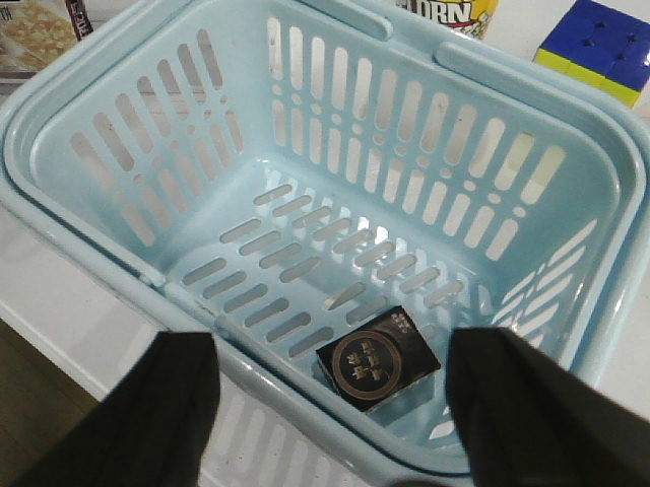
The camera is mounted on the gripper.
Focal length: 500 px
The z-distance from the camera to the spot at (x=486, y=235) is 385 mm.
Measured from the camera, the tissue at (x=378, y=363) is 354 mm away.
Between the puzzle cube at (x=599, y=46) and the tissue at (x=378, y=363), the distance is 327 mm.
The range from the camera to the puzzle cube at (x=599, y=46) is 429 mm.
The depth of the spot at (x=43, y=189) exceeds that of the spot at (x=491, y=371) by 172 mm.
